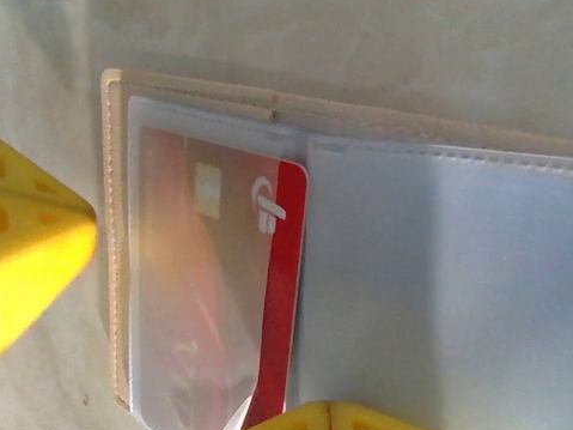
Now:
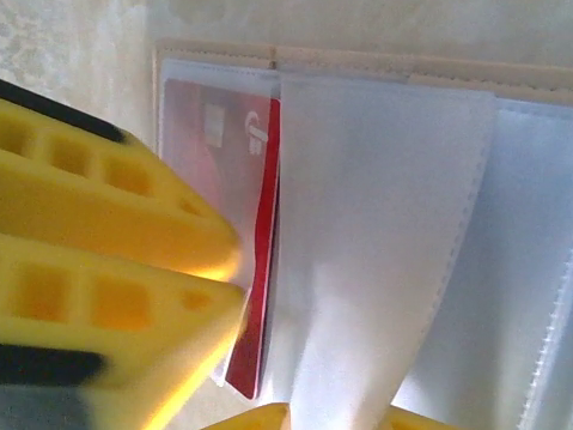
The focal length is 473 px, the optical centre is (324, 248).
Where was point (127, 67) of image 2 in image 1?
[33, 67]
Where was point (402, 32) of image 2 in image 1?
[394, 100]
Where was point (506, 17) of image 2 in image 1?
[517, 109]
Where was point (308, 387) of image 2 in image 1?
out of view
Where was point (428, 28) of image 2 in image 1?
[426, 102]
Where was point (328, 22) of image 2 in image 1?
[303, 70]
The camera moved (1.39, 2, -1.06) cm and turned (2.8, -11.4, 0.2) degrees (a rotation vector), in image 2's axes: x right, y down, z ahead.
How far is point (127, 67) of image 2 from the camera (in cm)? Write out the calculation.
Same point in image 1: (33, 67)
Lens distortion: small
Without the rotation = (33, 67) rotated by (-2.8, 11.4, -0.2) degrees = (153, 109)
Parallax in y = 109 - 67 = 42 px
Pixels from centre = 109 - 248 = -139 px
Depth = (focal length * move down - pixels from centre * move ahead) / parallax = (473 * 2 - (-139) * (-1.06)) / 42 = (946 - 147.34) / 42 = 798.66 / 42 = 19.0 cm
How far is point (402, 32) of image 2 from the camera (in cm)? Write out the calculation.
Same point in image 1: (394, 100)
Lens distortion: small
Without the rotation = (394, 100) rotated by (-2.8, 11.4, -0.2) degrees = (492, 118)
Parallax in x = 492 - 402 = 90 px
Pixels from centre = 492 - 324 = 168 px
Depth = (focal length * move right - pixels from centre * move ahead) / parallax = (473 * 1.39 - 168 * (-1.06)) / 90 = (657.47 - (-178.08)) / 90 = 835.55 / 90 = 9.3 cm
